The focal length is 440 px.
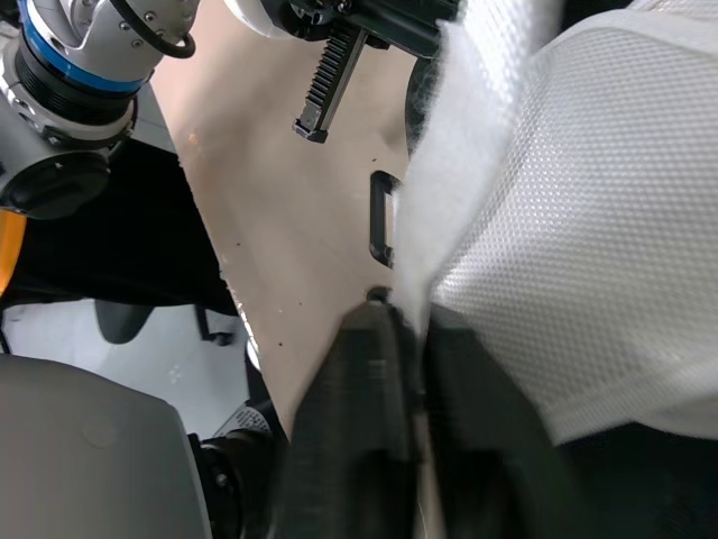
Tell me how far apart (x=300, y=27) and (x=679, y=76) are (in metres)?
0.121

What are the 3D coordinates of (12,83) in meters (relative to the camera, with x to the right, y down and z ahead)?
(-0.182, -0.099, 0.227)

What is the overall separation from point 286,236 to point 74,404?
0.149m

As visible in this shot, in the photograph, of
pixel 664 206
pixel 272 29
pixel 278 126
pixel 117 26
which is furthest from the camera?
pixel 278 126

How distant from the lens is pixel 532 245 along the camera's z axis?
0.089m

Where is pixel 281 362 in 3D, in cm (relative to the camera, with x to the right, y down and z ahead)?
(-3.9, 4.5, 21.7)

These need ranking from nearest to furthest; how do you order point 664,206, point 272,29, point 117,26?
point 664,206 < point 272,29 < point 117,26

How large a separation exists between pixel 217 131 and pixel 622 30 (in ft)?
0.830

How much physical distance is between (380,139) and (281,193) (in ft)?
0.222

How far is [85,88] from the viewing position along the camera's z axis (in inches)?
8.83

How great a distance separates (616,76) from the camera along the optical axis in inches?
3.53

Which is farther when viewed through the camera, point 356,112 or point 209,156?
point 209,156

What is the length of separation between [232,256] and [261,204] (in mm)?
36

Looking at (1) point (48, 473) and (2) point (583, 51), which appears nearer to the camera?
(2) point (583, 51)

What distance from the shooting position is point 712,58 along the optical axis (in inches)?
3.20

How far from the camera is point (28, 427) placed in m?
0.215

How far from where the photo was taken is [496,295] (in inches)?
3.62

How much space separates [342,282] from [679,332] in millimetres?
140

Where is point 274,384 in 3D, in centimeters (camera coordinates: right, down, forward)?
(-4.3, 5.6, 21.7)

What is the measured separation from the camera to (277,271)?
0.229 m

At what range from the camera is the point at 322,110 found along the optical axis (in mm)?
165

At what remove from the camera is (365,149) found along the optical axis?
0.203 meters
